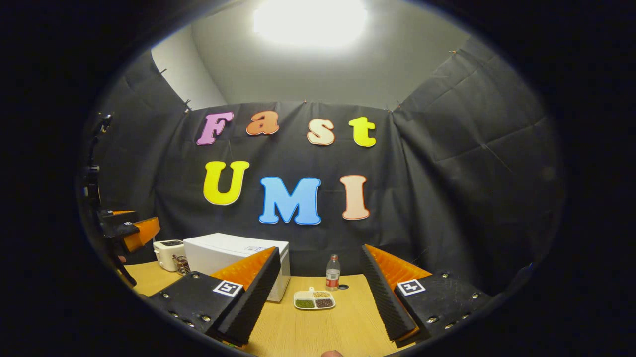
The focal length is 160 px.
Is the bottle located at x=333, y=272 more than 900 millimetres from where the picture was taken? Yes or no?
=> No.
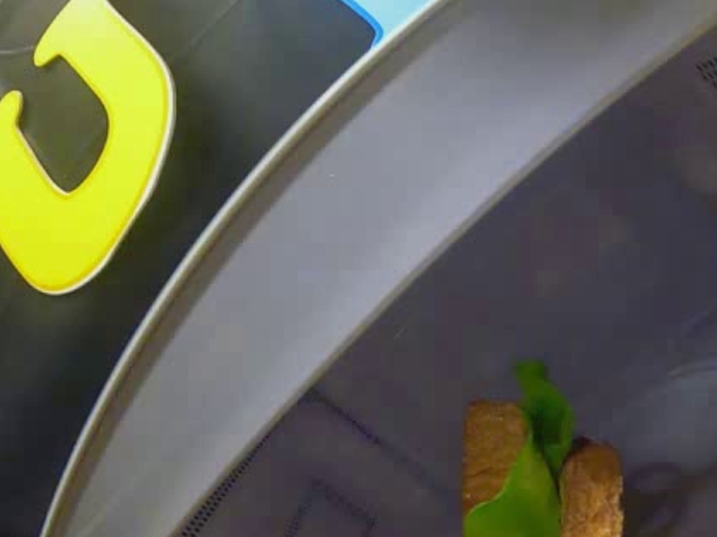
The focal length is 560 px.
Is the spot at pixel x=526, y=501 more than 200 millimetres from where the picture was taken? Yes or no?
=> No.
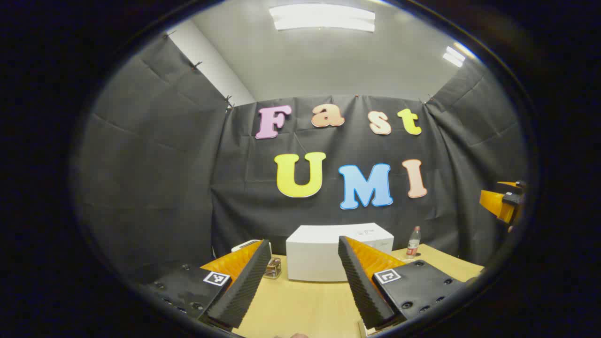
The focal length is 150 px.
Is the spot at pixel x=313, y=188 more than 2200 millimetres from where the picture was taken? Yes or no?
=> No.
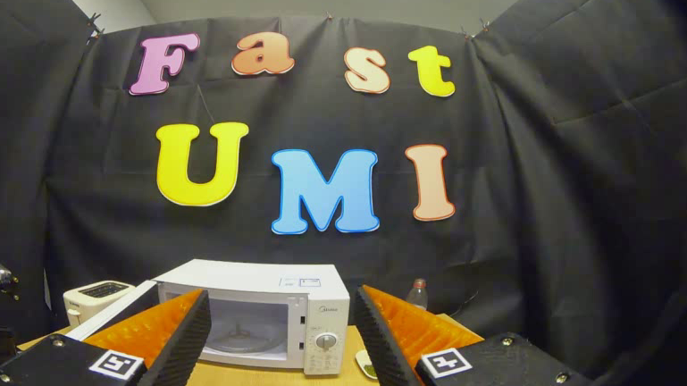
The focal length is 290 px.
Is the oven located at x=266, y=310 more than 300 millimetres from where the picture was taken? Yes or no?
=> Yes.
